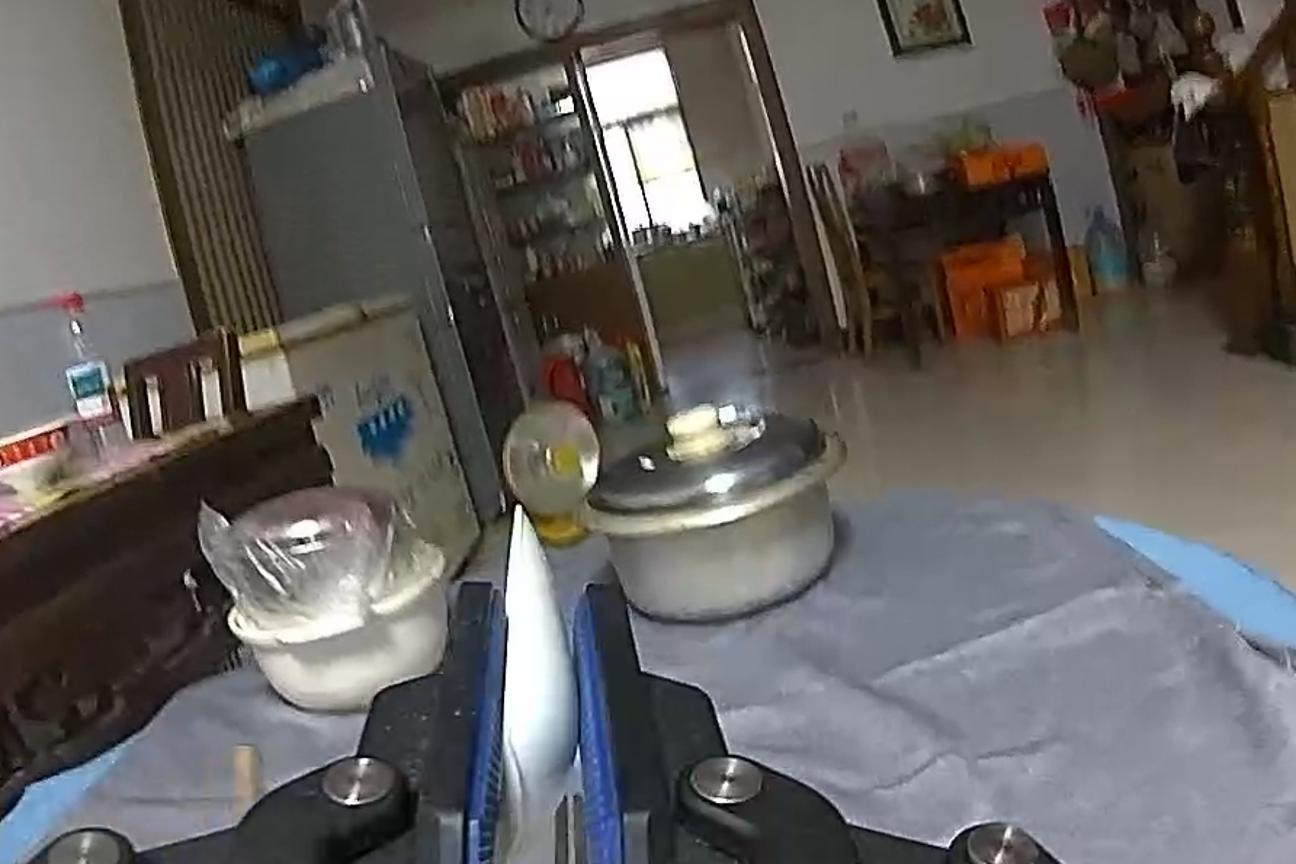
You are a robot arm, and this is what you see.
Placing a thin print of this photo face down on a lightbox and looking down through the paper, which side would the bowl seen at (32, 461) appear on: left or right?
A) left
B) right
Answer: B
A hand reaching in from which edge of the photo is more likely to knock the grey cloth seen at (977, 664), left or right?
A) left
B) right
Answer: B
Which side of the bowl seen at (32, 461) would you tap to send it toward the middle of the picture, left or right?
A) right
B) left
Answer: B
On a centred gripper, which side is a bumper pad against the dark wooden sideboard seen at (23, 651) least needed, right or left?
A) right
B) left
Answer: A
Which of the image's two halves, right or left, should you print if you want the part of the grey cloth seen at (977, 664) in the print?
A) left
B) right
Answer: B
